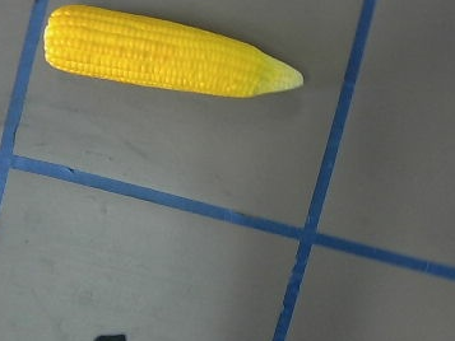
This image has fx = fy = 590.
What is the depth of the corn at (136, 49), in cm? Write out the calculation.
Real span ≈ 18.3 cm
Endpoints: (44, 32), (302, 80)
Apparent span = √((302 - 44)² + (80 - 32)²) = 262 px
Depth = focal length · real span / apparent span = 590 · 18.3 / 262 = 41.2 cm
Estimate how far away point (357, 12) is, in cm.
45.4
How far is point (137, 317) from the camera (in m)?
0.460
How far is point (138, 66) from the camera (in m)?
0.406
